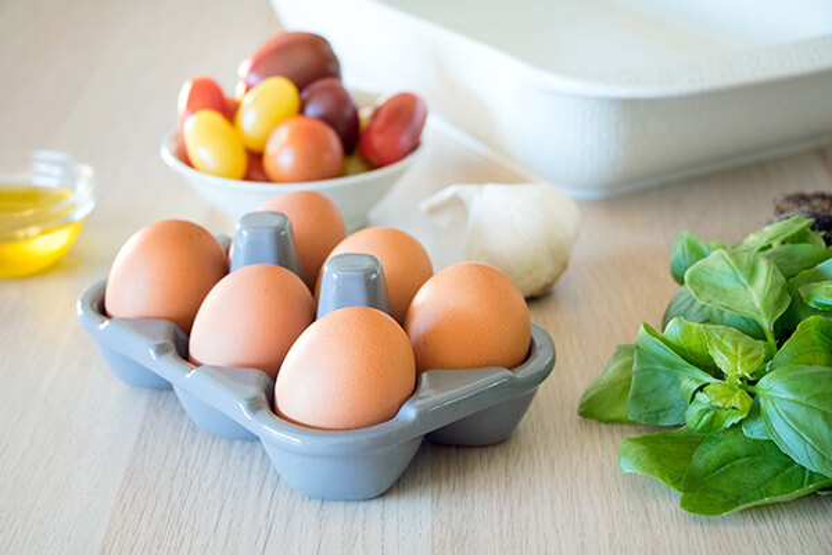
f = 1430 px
1. Who is nearer to the camera, the white ceramic bowl near 258,192 or the brown egg near 347,371?
The brown egg
2. Who is nearer to the camera, the gray ceramic egg holder near 305,446 or the cherry tomato near 291,60?
The gray ceramic egg holder
3. Who is nearer to the camera, the yellow cherry tomato near 265,111 or pixel 106,163?
The yellow cherry tomato near 265,111
4. Checking: how far is pixel 635,457 from my camera right now?
46.4 centimetres
5. What's the depth to pixel 279,333?
47.2 centimetres
6. Work out how far pixel 673,400 is from the camera's viewpoint.
47.5 centimetres
7. dist the gray ceramic egg holder near 305,446 to the white ceramic bowl near 258,192?
16.9 centimetres
8. how far away is the yellow cherry tomato near 265,111 from the cherry tomato near 291,60
4.1 centimetres
